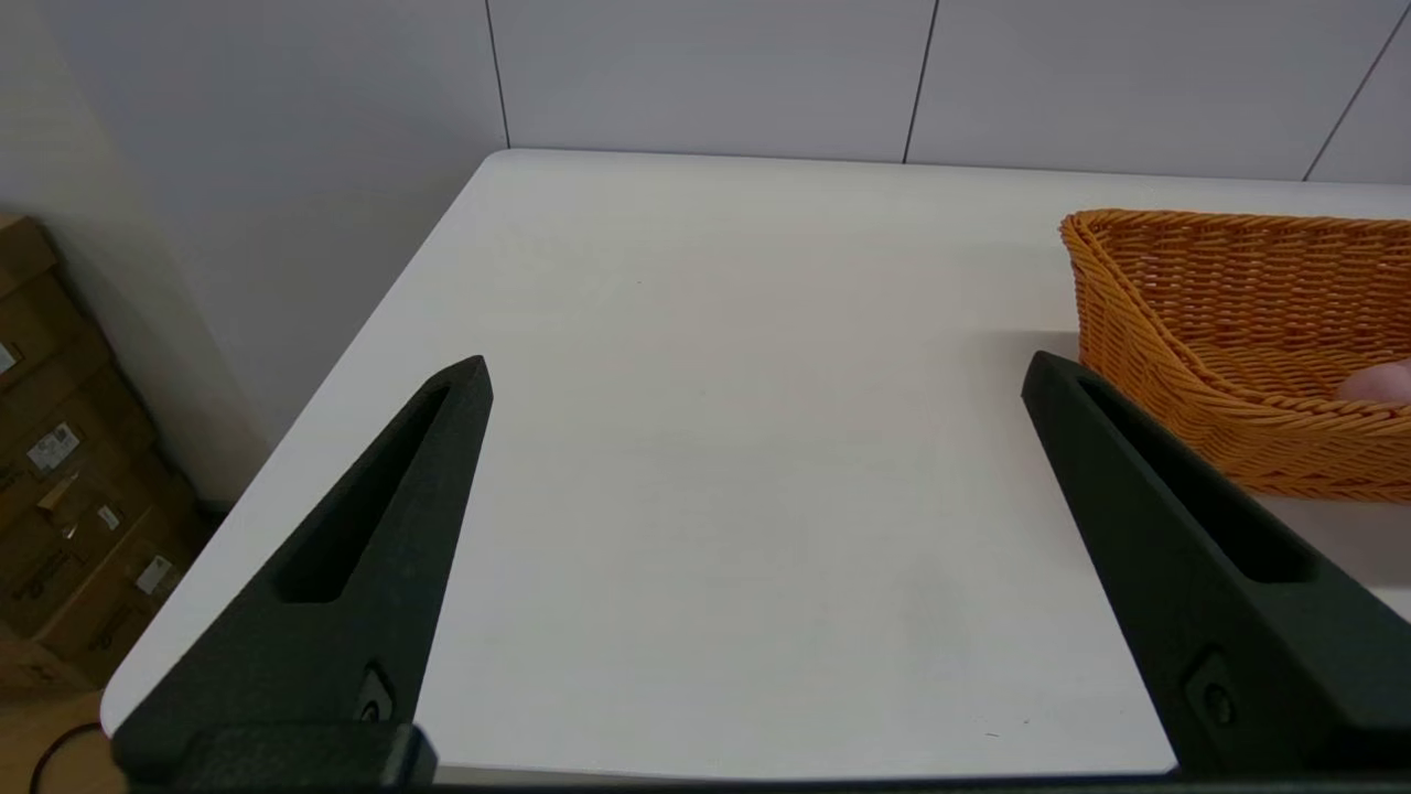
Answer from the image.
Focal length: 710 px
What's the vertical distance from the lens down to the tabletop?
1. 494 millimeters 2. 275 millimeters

2. 275 millimeters

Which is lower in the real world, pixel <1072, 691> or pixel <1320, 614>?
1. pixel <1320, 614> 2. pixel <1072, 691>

2. pixel <1072, 691>

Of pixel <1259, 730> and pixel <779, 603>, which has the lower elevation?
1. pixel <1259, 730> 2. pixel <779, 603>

2. pixel <779, 603>

